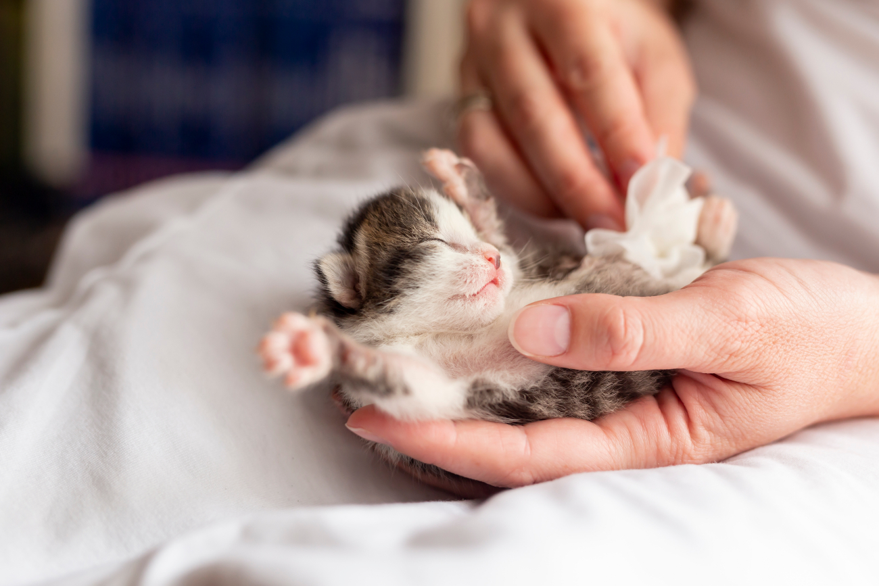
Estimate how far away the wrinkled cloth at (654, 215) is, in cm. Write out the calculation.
Edges: (671, 158), (671, 289)
Physical span ~ 3.8 cm
Span in the image = 289 - 158 = 131 px
Focal length ~ 1610 px
Depth = focal length * physical span / span in the image = 1610 * 3.8 / 131 = 46.7 cm
